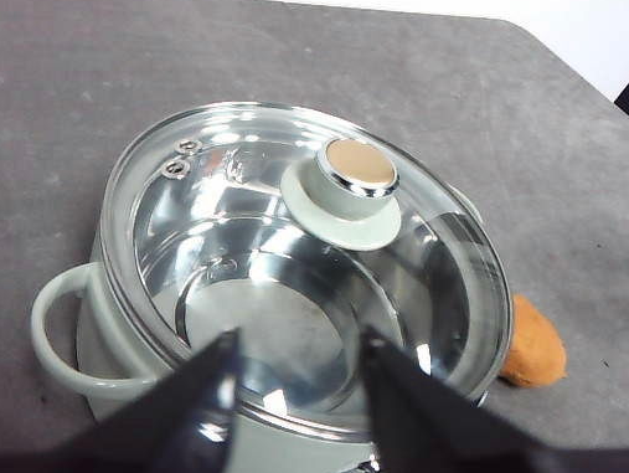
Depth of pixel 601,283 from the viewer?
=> Pixel 601,283 lies at roughly 64 centimeters from the camera.
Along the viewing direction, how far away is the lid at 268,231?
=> The distance between the lens and the lid at 268,231 is 42 centimeters.
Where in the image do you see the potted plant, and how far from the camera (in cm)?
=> I don't see the potted plant anywhere in the frame.
